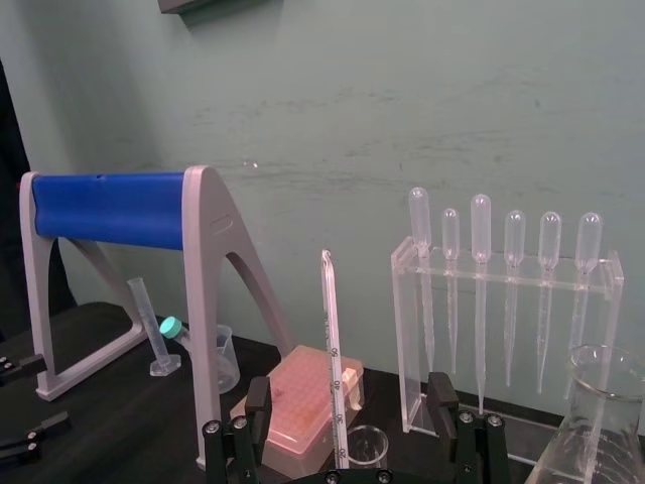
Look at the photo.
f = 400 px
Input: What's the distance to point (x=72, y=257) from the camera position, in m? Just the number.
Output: 1.253
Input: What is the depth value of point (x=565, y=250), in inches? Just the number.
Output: 21.9
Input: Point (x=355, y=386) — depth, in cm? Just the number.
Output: 40.2
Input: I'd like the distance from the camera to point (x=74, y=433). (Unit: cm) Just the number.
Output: 44.8
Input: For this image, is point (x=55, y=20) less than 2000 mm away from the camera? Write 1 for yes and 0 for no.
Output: 1
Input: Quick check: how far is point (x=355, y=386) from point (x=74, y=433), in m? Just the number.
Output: 0.328
